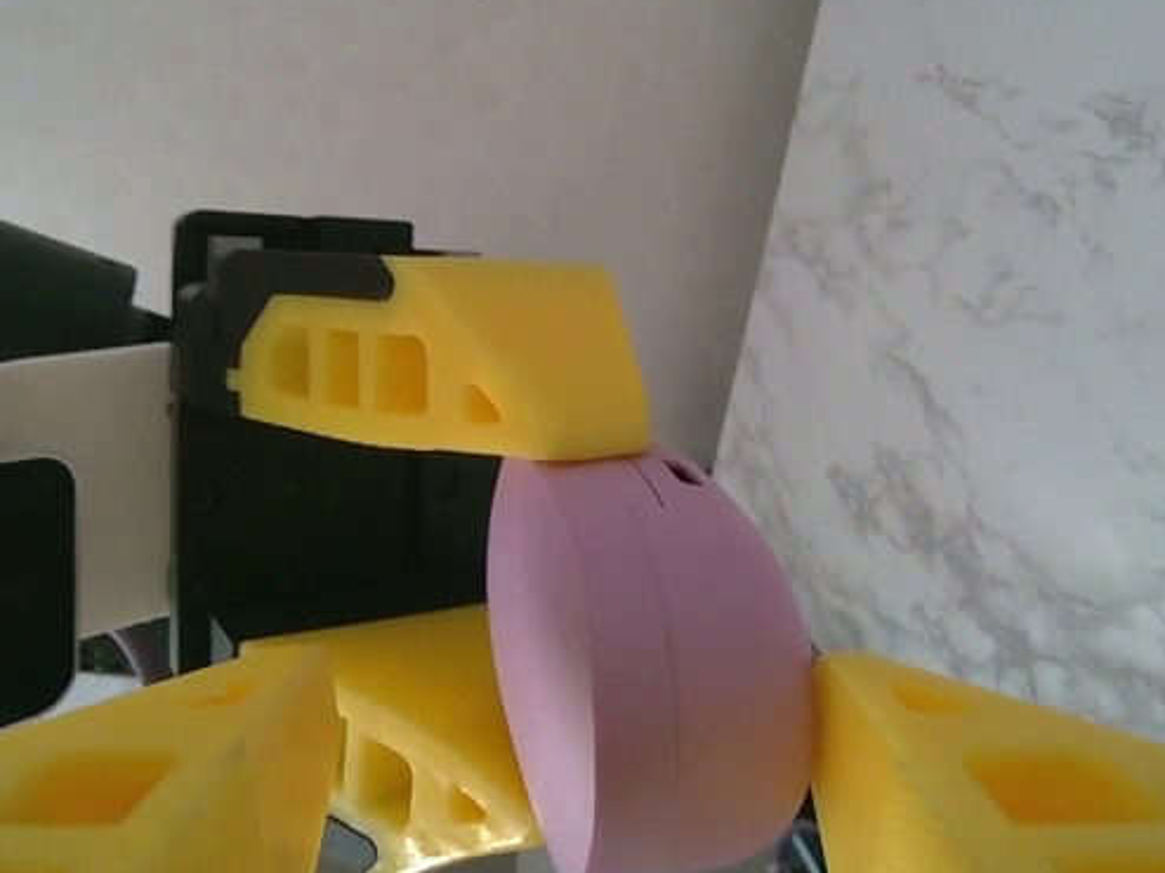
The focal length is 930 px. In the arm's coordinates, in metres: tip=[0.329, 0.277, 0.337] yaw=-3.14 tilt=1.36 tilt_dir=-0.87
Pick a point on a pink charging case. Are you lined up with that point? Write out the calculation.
Pink charging case: at (652, 652)
Where the gripper would land if lowered vertically: (579, 678)
Offset right in the picture ≈ 0.013 m
Offset up in the picture ≈ 0.001 m
Picture right, in the arm's axes = (cos(yaw), sin(yaw)) = (cos(-3.14), sin(-3.14)) = (-1.000, -0.002)
Picture up, in the arm's axes = (-sin(yaw), cos(yaw)) = (0.002, -1.000)
Move = offset right · picture right + offset up · picture up = 0.013 · (-1.000, -0.002) + 0.001 · (0.002, -1.000) = (-0.013, -0.001) m
Goal = tip + move = (0.329, 0.277) + (-0.013, -0.001) = (0.316, 0.276) m
Length of the move = √((-0.013)² + (-0.001)²) = 0.013 m
Lined up (within 0.02 m)? 0.013 < 0.02, so yes
